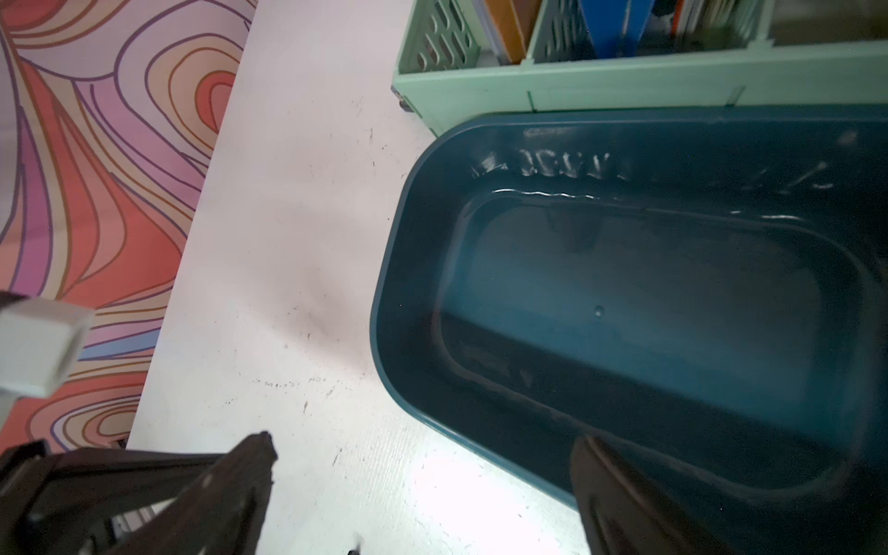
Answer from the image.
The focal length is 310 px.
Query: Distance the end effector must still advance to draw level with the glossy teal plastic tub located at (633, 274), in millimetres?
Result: Roughly 107 millimetres.
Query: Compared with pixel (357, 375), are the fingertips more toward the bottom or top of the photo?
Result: Bottom.
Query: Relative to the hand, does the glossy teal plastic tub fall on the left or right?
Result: Right.
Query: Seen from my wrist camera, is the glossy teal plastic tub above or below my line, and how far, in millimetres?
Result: 6 millimetres up.
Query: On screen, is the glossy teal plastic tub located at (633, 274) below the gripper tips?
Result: No.
